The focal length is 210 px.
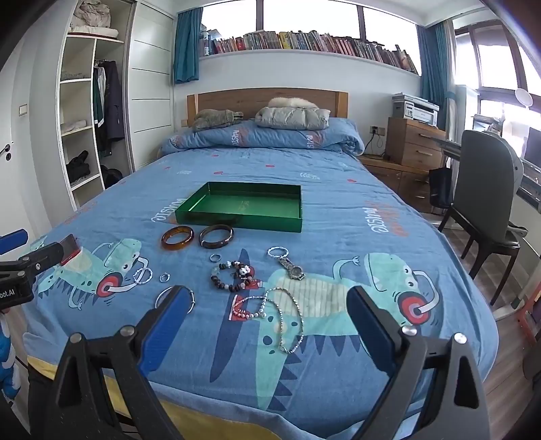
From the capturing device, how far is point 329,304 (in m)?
0.285

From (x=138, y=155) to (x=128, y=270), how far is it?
1.566 meters

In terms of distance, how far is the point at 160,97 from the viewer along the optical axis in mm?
1556

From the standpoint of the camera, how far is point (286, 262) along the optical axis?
0.360 metres

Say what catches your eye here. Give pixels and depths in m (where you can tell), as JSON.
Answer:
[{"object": "chair", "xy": [486, 203]}, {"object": "keychain watch", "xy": [291, 267], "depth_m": 0.351}, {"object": "dark bangle", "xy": [216, 236]}, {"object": "silver chain necklace", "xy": [287, 315]}, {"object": "empty green tray", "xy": [236, 221], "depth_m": 0.452}, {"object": "amber bangle", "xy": [177, 238]}]

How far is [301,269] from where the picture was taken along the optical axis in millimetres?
341

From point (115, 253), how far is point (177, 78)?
1978mm

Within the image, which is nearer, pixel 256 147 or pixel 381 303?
pixel 381 303

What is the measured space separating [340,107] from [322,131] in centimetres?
53.7

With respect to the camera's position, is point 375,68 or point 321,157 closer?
point 321,157

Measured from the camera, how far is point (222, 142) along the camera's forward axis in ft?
4.695

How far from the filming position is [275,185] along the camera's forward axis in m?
0.623

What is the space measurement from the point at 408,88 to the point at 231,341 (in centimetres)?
243.5

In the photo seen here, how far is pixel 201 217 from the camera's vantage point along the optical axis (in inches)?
18.04

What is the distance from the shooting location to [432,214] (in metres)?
1.604

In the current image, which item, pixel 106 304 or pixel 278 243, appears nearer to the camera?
pixel 106 304

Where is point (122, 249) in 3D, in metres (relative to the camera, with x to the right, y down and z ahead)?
(-0.334, 0.051, 0.392)

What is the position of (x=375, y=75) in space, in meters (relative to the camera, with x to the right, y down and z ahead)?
(1.046, -1.468, 1.404)
